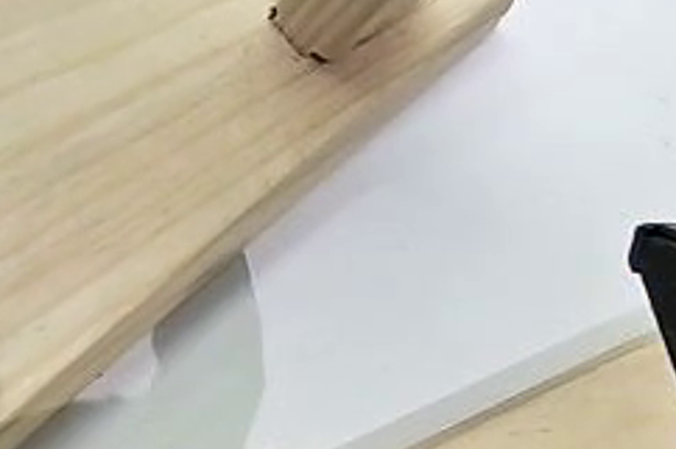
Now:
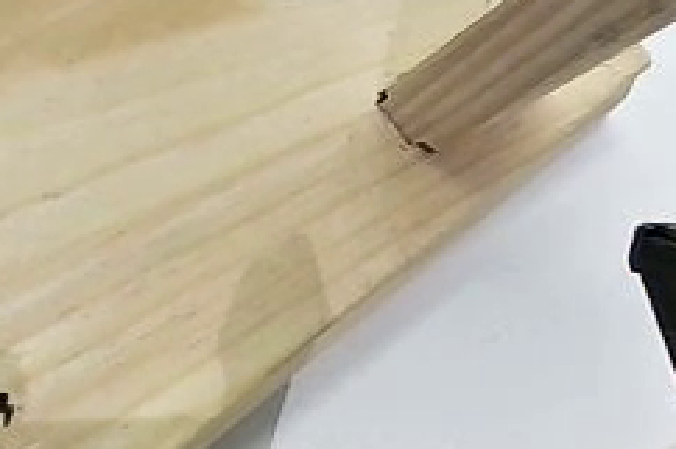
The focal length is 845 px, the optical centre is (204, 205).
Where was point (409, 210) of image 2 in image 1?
[303, 115]
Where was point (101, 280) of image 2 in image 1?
[13, 195]
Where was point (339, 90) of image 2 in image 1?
[231, 8]
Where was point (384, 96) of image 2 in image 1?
[274, 11]
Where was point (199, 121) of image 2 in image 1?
[106, 45]
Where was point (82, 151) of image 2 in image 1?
out of view
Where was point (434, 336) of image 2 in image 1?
[343, 245]
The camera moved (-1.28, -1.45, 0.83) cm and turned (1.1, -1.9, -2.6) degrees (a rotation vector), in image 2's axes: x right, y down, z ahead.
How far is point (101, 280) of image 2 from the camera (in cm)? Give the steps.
Same point in image 1: (13, 195)
Lens distortion: small
Without the rotation = (13, 195) rotated by (-1.1, 1.9, 2.6) degrees = (43, 203)
Disparity in y = 203 - 280 = -77 px
Pixels from centre = 203 - 205 = -2 px
Depth = (focal length · move down - pixels from centre · move ahead) / disparity = (845 · (-1.45) - (-2) · 0.83) / (-77) = (-1225.25 - (-1.66)) / (-77) = -1223.59 / (-77) = 15.9 cm
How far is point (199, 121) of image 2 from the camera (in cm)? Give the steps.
Same point in image 1: (106, 45)
Lens distortion: small
Without the rotation = (106, 45) rotated by (-1.1, 1.9, 2.6) degrees = (142, 59)
Disparity in y = 59 - 121 = -62 px
Pixels from centre = 59 - 205 = -146 px
Depth = (focal length · move down - pixels from centre · move ahead) / disparity = (845 · (-1.45) - (-146) · 0.83) / (-62) = (-1225.25 - (-121.18)) / (-62) = -1104.07 / (-62) = 17.8 cm
